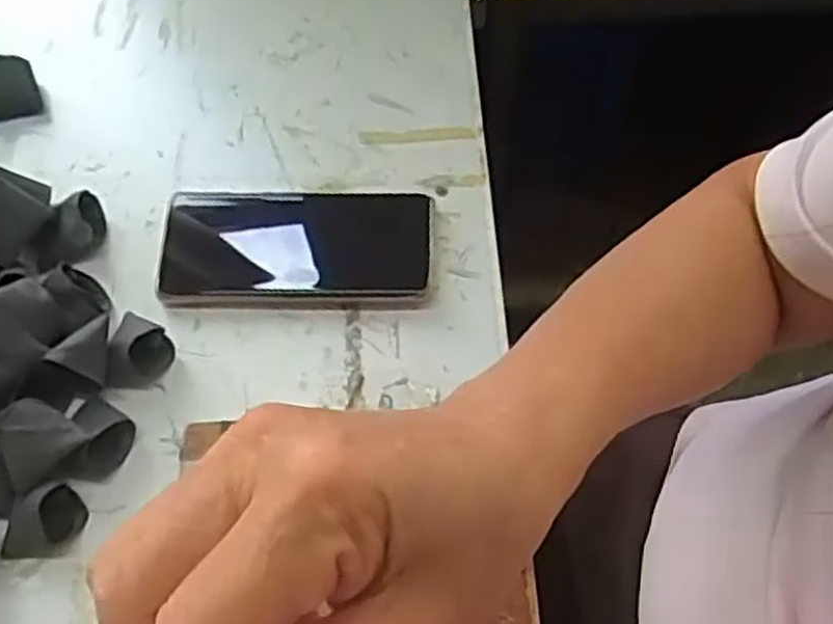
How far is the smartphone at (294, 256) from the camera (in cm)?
47.2
